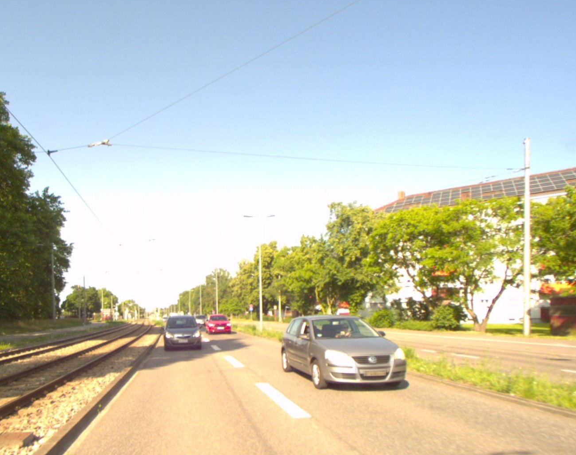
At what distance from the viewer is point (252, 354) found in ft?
51.4

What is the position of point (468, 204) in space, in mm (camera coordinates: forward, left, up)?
(29468, -10551, 1001)

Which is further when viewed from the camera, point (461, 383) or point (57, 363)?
point (57, 363)

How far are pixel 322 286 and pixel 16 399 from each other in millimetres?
41787

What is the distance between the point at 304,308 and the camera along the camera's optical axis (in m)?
63.7

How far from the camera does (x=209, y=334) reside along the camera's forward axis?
29110mm

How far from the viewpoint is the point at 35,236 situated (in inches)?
1014

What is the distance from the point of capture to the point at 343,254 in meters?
43.3

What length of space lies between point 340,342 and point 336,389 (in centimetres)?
116

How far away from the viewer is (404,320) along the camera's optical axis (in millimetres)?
37710

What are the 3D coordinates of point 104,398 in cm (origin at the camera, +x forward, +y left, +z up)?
(666, 343, -316)

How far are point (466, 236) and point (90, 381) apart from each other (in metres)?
24.6

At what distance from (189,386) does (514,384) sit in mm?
6133

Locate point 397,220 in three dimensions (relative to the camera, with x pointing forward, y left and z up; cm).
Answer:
(3166, -709, 16)

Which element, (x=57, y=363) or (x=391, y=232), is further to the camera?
(x=391, y=232)

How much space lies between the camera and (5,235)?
79.6 ft

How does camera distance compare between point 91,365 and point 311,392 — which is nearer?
point 311,392

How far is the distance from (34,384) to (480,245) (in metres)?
25.0

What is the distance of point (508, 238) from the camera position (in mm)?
27175

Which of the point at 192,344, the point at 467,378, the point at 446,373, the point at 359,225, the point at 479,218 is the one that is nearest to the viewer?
the point at 467,378

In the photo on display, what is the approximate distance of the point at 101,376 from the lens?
9284mm

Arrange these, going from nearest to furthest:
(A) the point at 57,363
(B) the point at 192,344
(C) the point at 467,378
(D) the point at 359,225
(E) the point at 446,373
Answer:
(C) the point at 467,378
(E) the point at 446,373
(A) the point at 57,363
(B) the point at 192,344
(D) the point at 359,225

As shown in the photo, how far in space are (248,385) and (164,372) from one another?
3477mm
